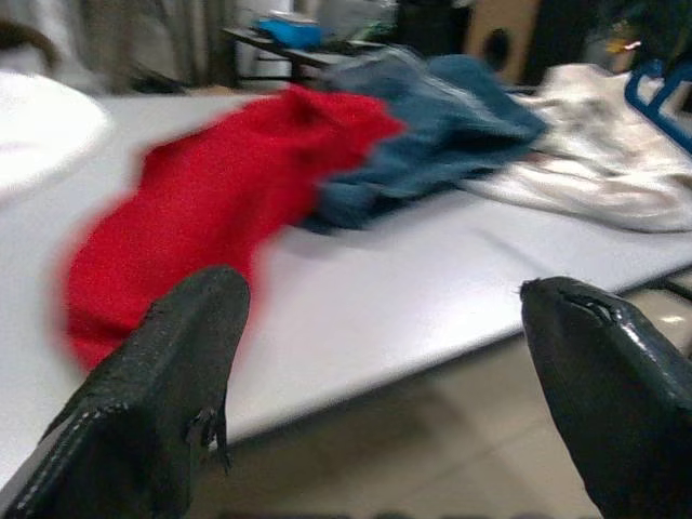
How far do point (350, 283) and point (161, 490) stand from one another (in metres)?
0.23

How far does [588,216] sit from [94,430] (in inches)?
17.89

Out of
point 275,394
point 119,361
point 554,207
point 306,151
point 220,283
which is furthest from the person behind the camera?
point 554,207

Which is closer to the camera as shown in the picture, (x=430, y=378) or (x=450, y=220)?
(x=430, y=378)

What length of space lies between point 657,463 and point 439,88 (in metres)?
0.55

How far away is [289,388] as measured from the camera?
213 millimetres

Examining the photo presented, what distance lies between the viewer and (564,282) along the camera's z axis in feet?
0.29

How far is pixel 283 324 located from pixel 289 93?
19.0 centimetres

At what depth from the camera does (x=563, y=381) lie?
0.08m

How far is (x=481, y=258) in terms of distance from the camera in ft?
1.11

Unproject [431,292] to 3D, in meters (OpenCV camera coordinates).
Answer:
(0.054, 0.020, 0.295)

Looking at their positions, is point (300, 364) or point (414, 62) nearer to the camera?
point (300, 364)

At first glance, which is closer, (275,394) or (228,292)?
(228,292)

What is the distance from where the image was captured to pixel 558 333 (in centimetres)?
8.3

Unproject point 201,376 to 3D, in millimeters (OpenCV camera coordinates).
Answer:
(-25, 19, 75)

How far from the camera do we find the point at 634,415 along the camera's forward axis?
0.06 m

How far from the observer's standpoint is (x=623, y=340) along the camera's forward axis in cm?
6.7

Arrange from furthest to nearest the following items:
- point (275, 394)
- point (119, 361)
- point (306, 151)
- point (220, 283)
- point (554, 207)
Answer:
point (554, 207) → point (306, 151) → point (275, 394) → point (220, 283) → point (119, 361)

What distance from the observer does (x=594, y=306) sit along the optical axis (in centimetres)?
7.5

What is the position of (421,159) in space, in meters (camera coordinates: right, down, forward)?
(0.068, -0.100, 0.428)

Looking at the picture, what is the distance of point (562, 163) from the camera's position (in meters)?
0.49

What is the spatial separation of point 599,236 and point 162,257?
0.36 meters

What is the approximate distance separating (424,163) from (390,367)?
253 mm
